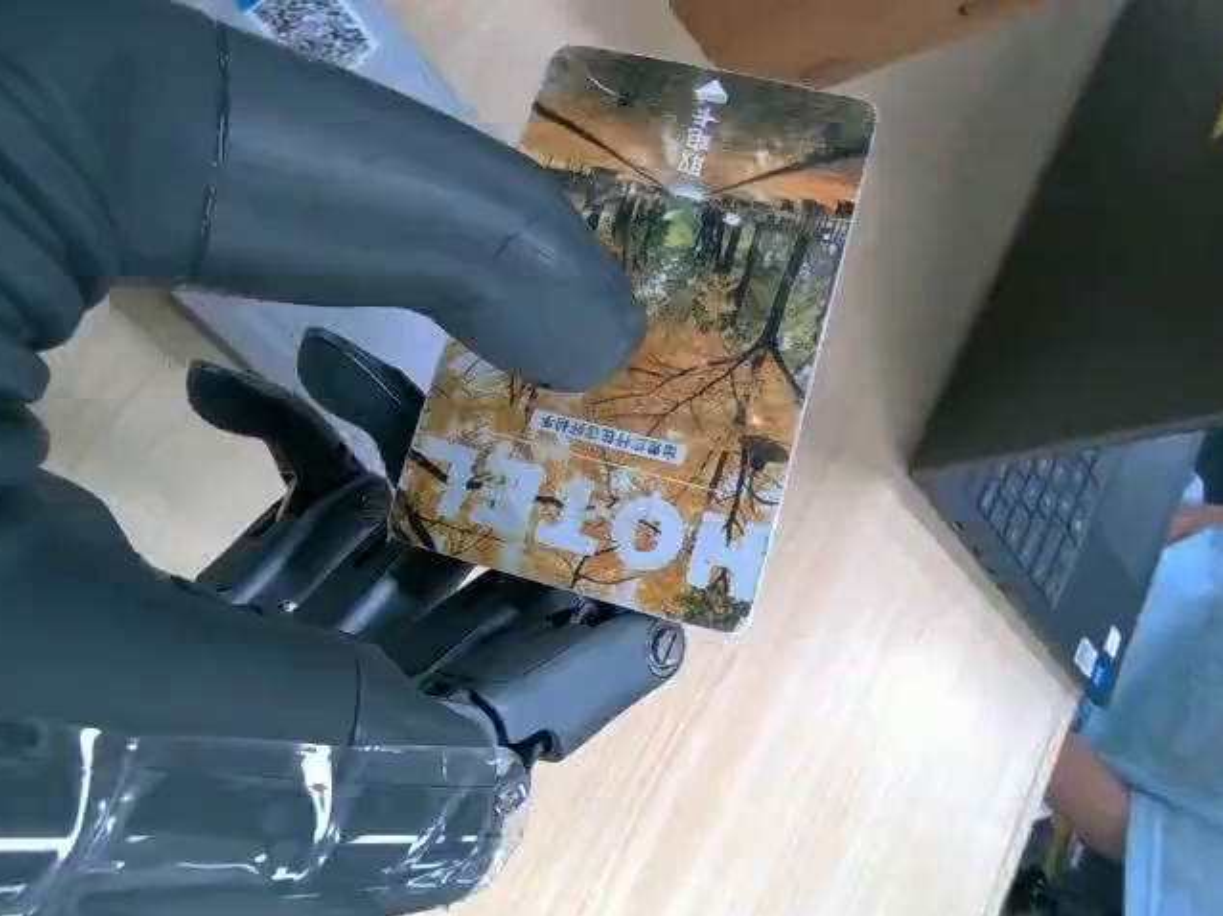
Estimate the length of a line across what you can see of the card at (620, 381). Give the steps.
True size ≈ 8.1 cm
Edge pixels: (565, 586), (706, 69)
Size in pixels = √((706 − 565)² + (586 − 69)²) = 536 px
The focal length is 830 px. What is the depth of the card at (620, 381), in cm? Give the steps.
Depth = focal length × true size ÷ size in pixels = 830 × 8.1 ÷ 536 = 12.5 cm
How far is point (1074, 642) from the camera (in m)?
0.473
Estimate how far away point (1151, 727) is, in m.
0.661
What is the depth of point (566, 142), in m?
0.129
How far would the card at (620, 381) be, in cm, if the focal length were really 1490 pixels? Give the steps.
Depth = focal length × true size ÷ size in pixels = 1490 × 8.1 ÷ 536 = 22.5 cm
